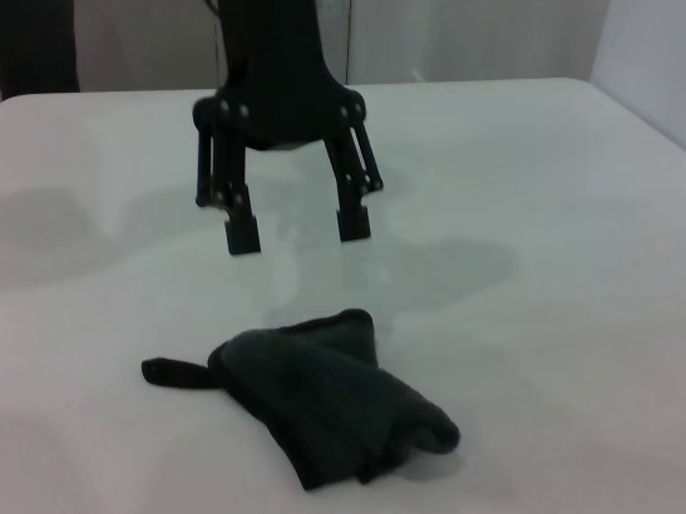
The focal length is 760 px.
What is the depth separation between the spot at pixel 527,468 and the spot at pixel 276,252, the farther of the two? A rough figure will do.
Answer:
about 141 mm
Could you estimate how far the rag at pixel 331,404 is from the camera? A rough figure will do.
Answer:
about 357 mm
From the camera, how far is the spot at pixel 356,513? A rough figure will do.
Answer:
about 339 mm
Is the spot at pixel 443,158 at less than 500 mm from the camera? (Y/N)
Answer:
N
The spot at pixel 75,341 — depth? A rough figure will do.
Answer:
about 427 mm
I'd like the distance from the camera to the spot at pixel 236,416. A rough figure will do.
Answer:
about 387 mm
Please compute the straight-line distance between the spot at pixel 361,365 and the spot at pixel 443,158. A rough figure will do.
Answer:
about 312 mm
